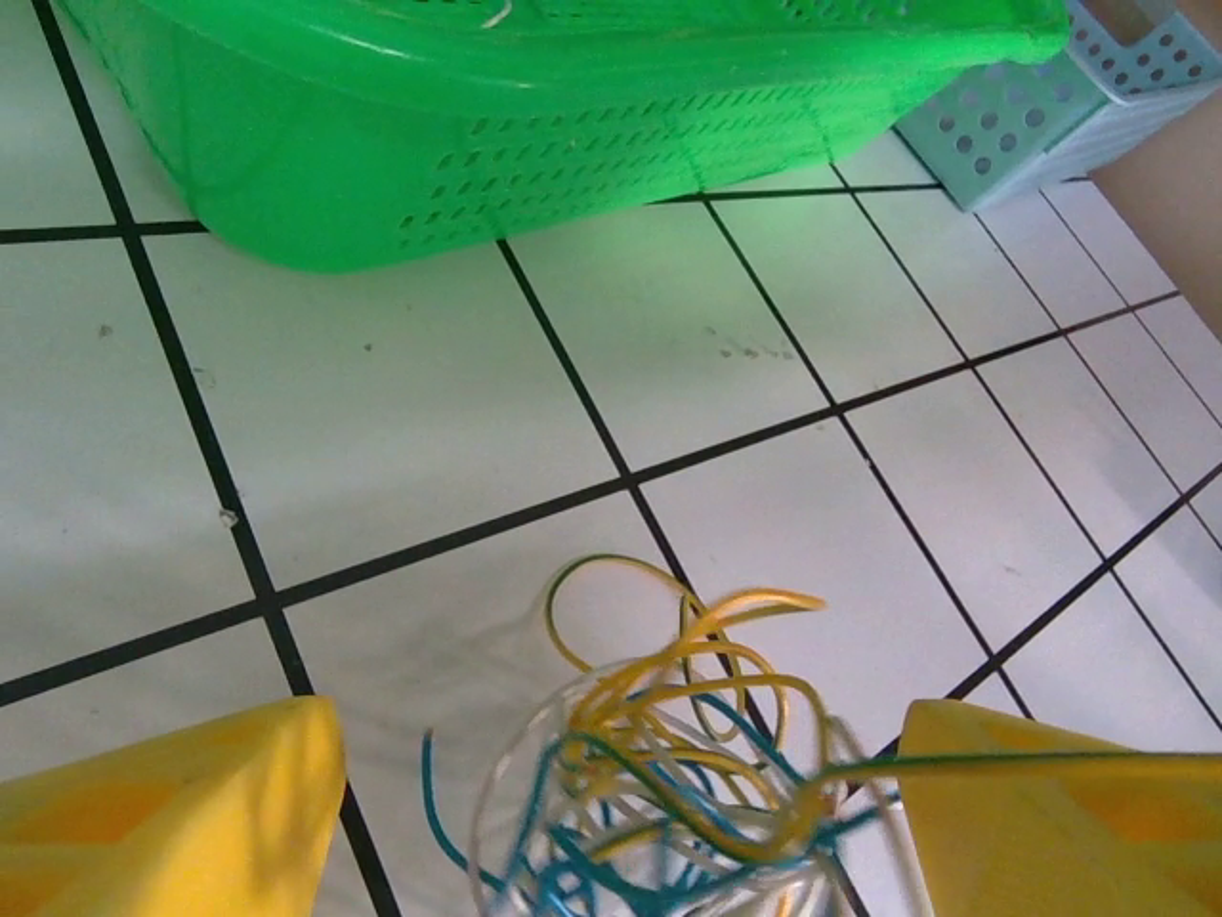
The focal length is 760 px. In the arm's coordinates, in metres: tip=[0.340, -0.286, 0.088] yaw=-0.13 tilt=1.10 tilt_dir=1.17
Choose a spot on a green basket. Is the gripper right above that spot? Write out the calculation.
Green basket: at (337, 134)
Spot straight below the gripper: (437, 818)
Offset right in the image ≈ -0.052 m
Offset up in the image ≈ 0.107 m
Image right, in the arm's axes = (cos(yaw), sin(yaw)) = (cos(-0.13), sin(-0.13)) = (0.992, -0.130)
Image up, in the arm's axes = (-sin(yaw), cos(yaw)) = (0.130, 0.992)
Move = offset right × image right + offset up × image up = -0.052 × (0.992, -0.130) + 0.107 × (0.130, 0.992) = (-0.038, 0.113) m
Goal = tip + move = (0.340, -0.286) + (-0.038, 0.113) = (0.302, -0.173) m
Length of the move = √((-0.038)² + 0.113²) = 0.119 m
Lined up (within 0.02 m)? 0.119 ≥ 0.02, so no
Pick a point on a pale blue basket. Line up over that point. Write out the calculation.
Pale blue basket: at (1012, 128)
Spot straight below the gripper: (437, 818)
Offset right in the image ≈ 0.230 m
Offset up in the image ≈ 0.315 m
Image right, in the arm's axes = (cos(yaw), sin(yaw)) = (cos(-0.13), sin(-0.13)) = (0.992, -0.130)
Image up, in the arm's axes = (-sin(yaw), cos(yaw)) = (0.130, 0.992)
Move = offset right × image right + offset up × image up = 0.230 × (0.992, -0.130) + 0.315 × (0.130, 0.992) = (0.269, 0.283) m
Goal = tip + move = (0.340, -0.286) + (0.269, 0.283) = (0.609, -0.003) m
Length of the move = √(0.269² + 0.283²) = 0.390 m
Lined up before the move (within 0.02 m)? 0.390 ≥ 0.02, so no
